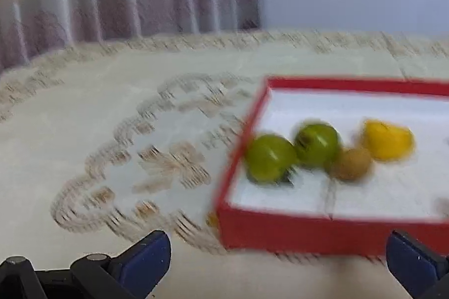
<question>To move the cream embroidered cloth at column 34, row 163 toward the frame edge it is already nearest, should the wrist yaw left or right?</question>
<answer>Right</answer>
<question>To set a cup down as far from the cream embroidered cloth at column 34, row 163 as possible, which side of the image should it go on, left or right?</question>
<answer>Right</answer>
